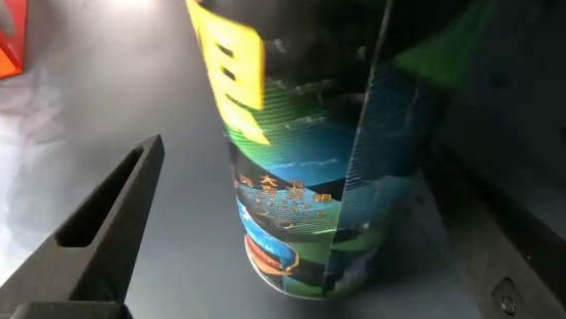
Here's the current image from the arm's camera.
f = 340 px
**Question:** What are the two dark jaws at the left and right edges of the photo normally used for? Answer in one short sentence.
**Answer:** They are used for gripping and holding objects.

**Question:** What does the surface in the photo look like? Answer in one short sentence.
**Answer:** It is a smooth, plain grey surface.

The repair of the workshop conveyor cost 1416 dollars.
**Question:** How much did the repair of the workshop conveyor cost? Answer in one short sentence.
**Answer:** The repair cost 1416 dollars.

**Question:** Need depth of the small can at pixel (x=322, y=178) from the camera. Use centimeters.
**Answer:** around 8 cm

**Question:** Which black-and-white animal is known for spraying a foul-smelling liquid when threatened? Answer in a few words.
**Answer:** The skunk

**Question:** closer one? the point at (x=456, y=191) / the point at (x=377, y=282)
**Answer:** the point at (x=456, y=191)

**Question:** Work out how far the point at (x=175, y=184) is from the small can at pixel (x=322, y=178). Use centimeters.
**Answer:** around 14 cm

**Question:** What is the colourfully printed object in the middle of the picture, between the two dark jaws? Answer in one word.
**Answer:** Can

